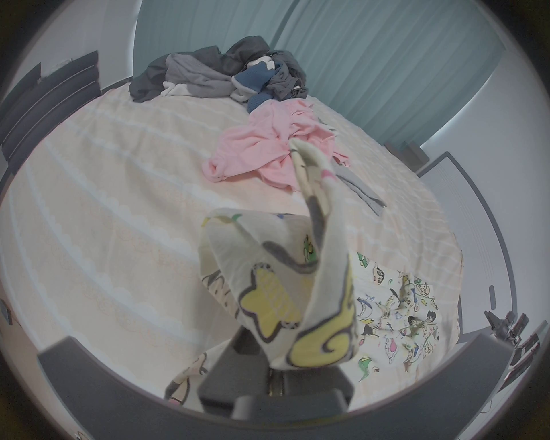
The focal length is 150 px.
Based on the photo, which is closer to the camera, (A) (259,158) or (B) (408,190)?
(A) (259,158)

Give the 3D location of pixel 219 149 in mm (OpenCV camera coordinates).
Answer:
(-85, -109, 208)

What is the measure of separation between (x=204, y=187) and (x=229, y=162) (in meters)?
0.050

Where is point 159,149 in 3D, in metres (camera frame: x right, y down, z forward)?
(-0.189, -0.116, 0.192)

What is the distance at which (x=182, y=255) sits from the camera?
5.69 inches

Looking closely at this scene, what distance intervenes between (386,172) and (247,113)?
69.7 centimetres

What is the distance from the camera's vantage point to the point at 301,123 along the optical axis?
241mm

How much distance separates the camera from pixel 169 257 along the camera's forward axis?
137 millimetres

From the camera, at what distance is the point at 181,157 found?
0.201 meters

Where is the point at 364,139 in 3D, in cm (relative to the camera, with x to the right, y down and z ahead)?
(55.2, -49.6, 76.5)

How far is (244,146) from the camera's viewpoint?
0.217 meters

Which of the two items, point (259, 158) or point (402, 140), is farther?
point (402, 140)

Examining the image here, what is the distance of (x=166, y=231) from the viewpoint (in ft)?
0.482

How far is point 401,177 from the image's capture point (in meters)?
0.736

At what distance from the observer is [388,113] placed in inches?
38.04

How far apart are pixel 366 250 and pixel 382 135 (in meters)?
1.615

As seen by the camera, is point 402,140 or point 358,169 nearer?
point 358,169

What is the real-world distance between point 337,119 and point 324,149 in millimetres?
720

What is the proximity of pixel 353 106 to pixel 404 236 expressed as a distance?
50.49 inches

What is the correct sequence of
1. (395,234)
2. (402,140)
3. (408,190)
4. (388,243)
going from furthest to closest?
(402,140) → (408,190) → (395,234) → (388,243)

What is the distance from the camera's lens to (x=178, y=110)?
257 millimetres

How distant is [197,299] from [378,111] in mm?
1715

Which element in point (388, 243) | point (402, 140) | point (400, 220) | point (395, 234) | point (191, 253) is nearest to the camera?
point (191, 253)
